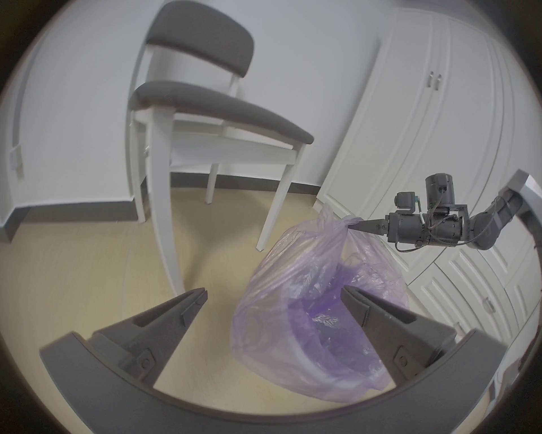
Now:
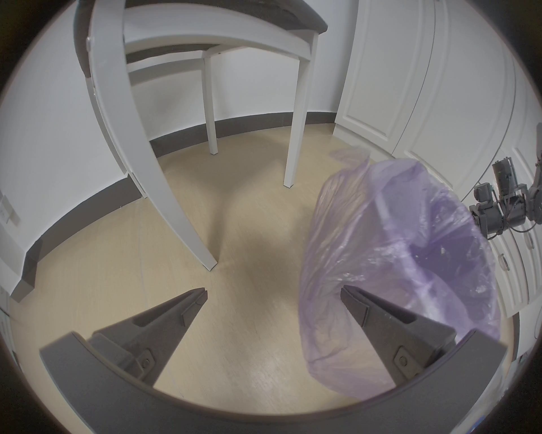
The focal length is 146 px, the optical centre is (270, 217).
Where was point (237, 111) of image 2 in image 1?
[238, 171]
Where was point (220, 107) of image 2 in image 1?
[225, 164]
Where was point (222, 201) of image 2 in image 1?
[203, 248]
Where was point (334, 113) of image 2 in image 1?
[318, 187]
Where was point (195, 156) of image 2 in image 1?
[192, 199]
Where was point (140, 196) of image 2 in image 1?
[136, 219]
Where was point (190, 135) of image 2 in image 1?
[194, 179]
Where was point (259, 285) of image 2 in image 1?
[215, 323]
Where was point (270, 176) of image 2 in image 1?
[247, 237]
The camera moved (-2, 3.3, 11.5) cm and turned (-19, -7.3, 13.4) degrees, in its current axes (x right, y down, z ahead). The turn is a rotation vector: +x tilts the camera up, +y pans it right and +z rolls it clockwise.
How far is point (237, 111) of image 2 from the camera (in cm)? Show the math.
In image 1: (238, 171)
Lens distortion: too large to triangulate
Depth by eye ≈ 64.2 cm
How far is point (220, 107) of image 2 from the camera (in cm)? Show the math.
In image 1: (225, 164)
Lens distortion: too large to triangulate
Depth by eye ≈ 58.2 cm
